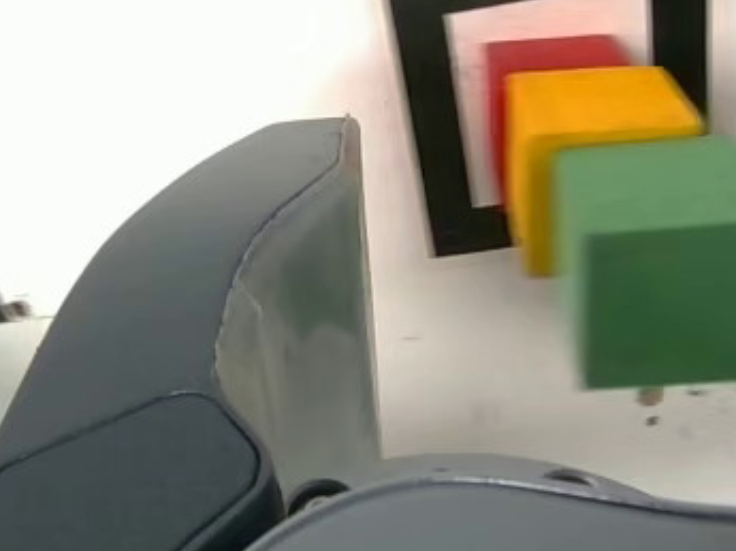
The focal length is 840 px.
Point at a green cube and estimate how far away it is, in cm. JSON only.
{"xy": [677, 235], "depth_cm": 16.0}
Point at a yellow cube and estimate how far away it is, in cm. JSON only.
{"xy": [581, 105], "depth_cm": 20.3}
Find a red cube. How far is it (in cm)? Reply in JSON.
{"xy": [572, 52], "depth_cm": 26.0}
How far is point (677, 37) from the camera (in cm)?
26.0
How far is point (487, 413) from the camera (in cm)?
33.8
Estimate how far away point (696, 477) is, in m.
0.349
